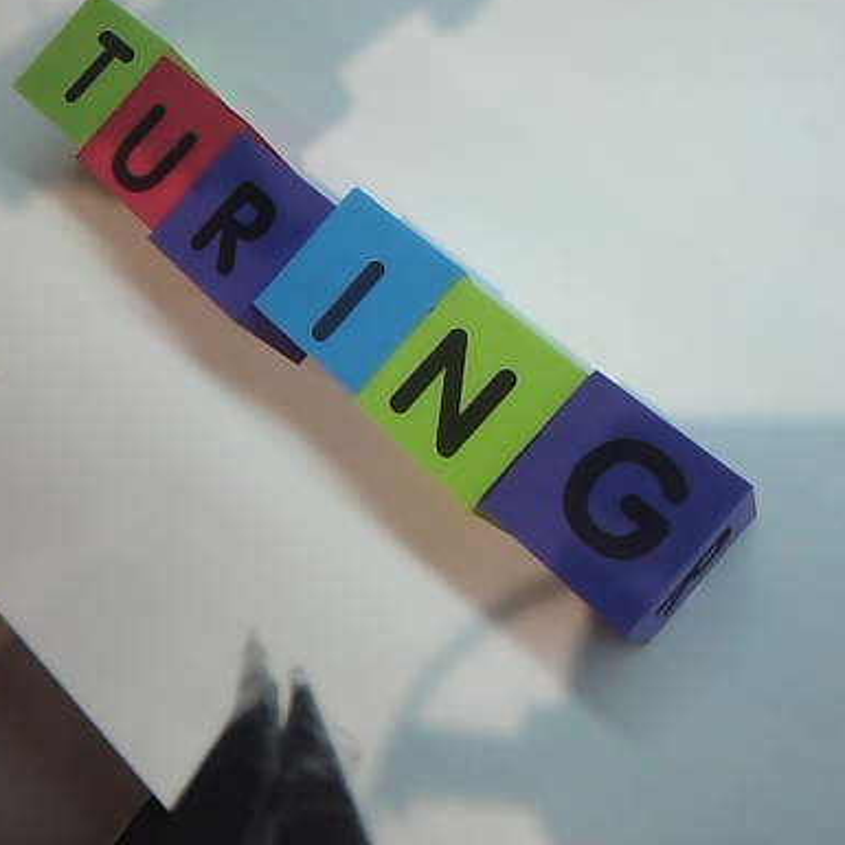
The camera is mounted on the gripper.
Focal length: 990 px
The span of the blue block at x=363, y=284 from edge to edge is 50 mm.
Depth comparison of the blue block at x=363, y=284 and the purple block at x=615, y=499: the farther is the blue block.
